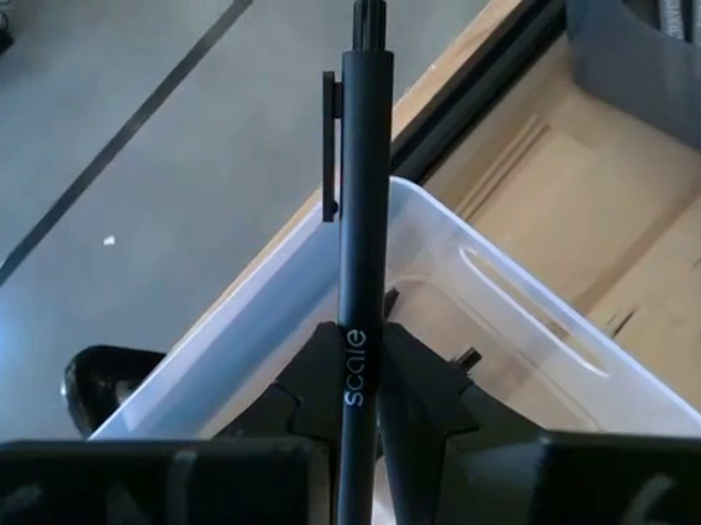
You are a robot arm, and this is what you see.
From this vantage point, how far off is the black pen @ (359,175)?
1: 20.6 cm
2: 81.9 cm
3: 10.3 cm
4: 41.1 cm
3: 10.3 cm

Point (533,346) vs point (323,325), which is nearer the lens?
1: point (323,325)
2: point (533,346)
1: point (323,325)

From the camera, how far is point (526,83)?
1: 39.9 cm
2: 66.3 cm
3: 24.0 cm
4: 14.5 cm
3: 24.0 cm

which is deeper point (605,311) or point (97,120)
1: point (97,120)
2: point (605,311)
1: point (97,120)

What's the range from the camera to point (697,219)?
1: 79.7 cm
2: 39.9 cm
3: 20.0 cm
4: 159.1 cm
3: 20.0 cm

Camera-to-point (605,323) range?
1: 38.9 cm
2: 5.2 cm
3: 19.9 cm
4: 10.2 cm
3: 19.9 cm

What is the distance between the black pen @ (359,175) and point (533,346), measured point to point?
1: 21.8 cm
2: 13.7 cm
2: 13.7 cm

